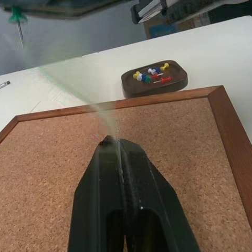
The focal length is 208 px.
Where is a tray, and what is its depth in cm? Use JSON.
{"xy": [177, 83], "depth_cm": 26.9}
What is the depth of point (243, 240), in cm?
10.8
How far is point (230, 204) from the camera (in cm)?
12.5
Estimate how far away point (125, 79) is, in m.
0.324
